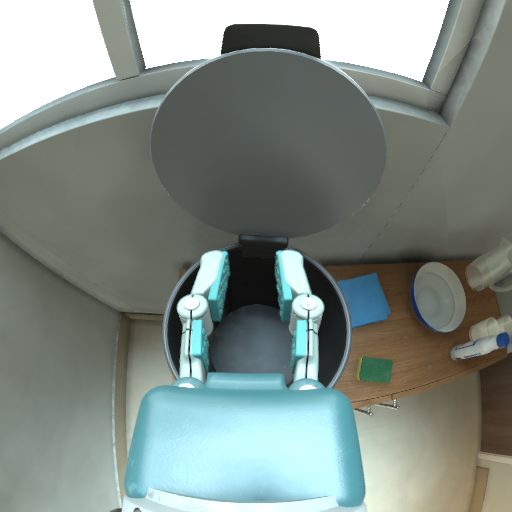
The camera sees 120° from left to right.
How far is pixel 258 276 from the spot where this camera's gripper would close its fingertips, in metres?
0.338

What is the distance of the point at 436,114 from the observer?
11.32 inches

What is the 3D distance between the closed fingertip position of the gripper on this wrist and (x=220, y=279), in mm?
18

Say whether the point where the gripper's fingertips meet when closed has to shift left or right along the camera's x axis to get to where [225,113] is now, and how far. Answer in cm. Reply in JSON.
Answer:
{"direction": "left", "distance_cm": 2.4}

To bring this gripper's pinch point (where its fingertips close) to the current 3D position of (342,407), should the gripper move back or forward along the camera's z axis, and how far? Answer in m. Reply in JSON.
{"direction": "back", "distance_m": 0.071}

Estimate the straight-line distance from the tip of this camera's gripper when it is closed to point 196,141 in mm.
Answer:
161

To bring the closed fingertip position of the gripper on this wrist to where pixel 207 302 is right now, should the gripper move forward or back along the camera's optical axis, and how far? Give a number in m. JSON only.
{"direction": "back", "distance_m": 0.024}

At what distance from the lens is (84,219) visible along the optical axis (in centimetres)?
48.4

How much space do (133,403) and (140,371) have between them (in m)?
0.218

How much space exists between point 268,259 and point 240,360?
1.033ft

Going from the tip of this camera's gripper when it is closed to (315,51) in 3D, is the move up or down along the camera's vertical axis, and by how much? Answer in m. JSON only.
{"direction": "up", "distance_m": 0.162}

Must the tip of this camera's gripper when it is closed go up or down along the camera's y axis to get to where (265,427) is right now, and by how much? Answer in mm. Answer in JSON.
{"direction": "down", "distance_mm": 29}

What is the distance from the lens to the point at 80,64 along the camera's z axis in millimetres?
227

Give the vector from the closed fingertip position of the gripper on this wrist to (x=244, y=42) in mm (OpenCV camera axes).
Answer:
(-6, -168, 13)

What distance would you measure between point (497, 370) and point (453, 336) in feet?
4.093

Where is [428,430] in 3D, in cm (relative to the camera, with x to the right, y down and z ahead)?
(113.7, 115.0, 103.6)

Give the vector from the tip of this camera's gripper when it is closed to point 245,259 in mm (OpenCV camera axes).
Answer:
(-15, -4, 269)

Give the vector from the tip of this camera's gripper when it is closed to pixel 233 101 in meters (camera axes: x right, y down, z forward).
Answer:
(-0.017, -0.138, 0.056)

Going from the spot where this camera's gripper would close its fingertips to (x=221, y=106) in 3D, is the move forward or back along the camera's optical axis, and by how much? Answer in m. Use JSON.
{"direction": "forward", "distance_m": 0.060}

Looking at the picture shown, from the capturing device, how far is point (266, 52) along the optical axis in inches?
5.37
